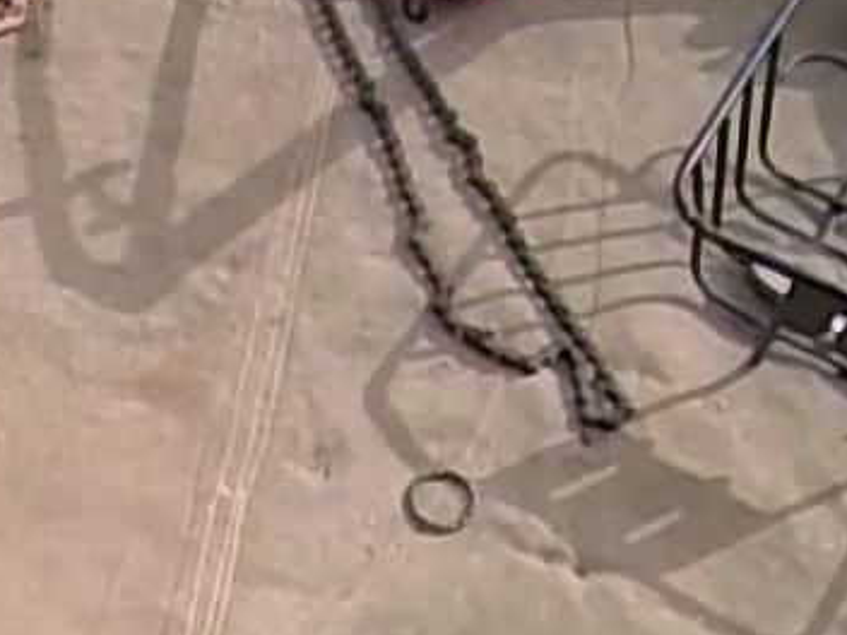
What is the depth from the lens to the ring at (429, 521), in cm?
77.1
